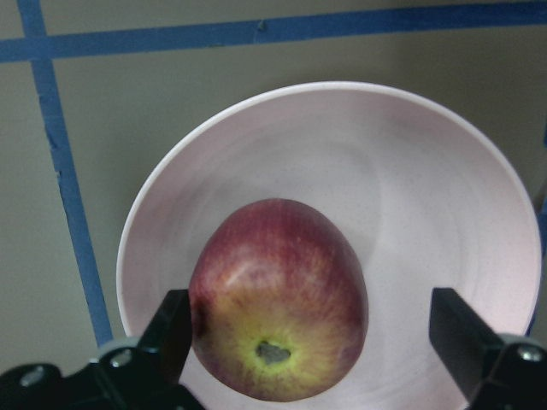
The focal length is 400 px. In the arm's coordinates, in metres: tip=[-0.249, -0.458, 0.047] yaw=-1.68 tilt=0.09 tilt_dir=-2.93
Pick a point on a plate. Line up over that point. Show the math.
Plate: at (427, 214)
Going straight down, the gripper lands at: (309, 300)
Offset right in the picture ≈ 0.062 m
Offset up in the picture ≈ 0.019 m
Picture right, in the arm's axes = (cos(yaw), sin(yaw)) = (cos(-1.68), sin(-1.68)) = (-0.109, -0.994)
Picture up, in the arm's axes = (-sin(yaw), cos(yaw)) = (0.994, -0.109)
Move = offset right × picture right + offset up × picture up = 0.062 × (-0.109, -0.994) + 0.019 × (0.994, -0.109) = (0.012, -0.064) m
Goal = tip + move = (-0.249, -0.458) + (0.012, -0.064) = (-0.237, -0.522) m
Length of the move = √(0.012² + (-0.064)²) = 0.065 m
Already lined up (within 0.02 m)? 0.065 ≥ 0.02, so no
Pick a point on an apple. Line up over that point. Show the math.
Apple: at (278, 299)
Going straight down, the gripper lands at: (309, 300)
Offset right in the picture ≈ -0.012 m
Offset up in the picture ≈ 0.013 m
Picture right, in the arm's axes = (cos(yaw), sin(yaw)) = (cos(-1.68), sin(-1.68)) = (-0.109, -0.994)
Picture up, in the arm's axes = (-sin(yaw), cos(yaw)) = (0.994, -0.109)
Move = offset right × picture right + offset up × picture up = -0.012 × (-0.109, -0.994) + 0.013 × (0.994, -0.109) = (0.014, 0.011) m
Goal = tip + move = (-0.249, -0.458) + (0.014, 0.011) = (-0.235, -0.447) m
Length of the move = √(0.014² + 0.011²) = 0.018 m
Already lined up (within 0.02 m)? 0.018 < 0.02, so yes
